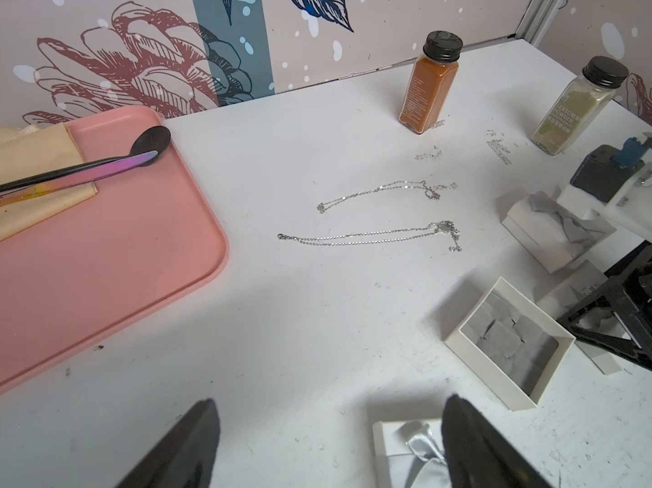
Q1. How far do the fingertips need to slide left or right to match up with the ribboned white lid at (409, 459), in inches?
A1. I'd say 2.0 inches to the right.

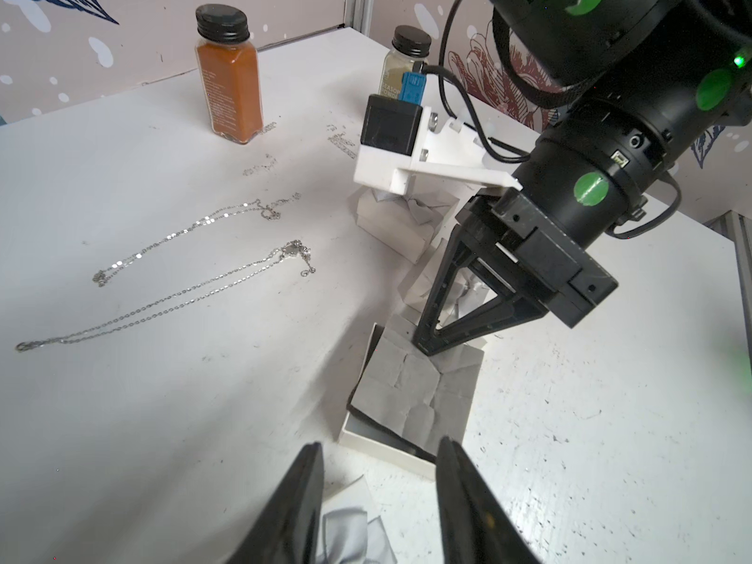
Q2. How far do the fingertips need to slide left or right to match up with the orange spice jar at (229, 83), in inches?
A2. I'd say 5.6 inches to the left.

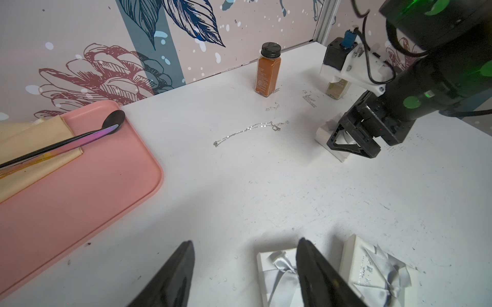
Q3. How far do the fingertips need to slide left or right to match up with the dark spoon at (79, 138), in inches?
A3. I'd say 12.1 inches to the left.

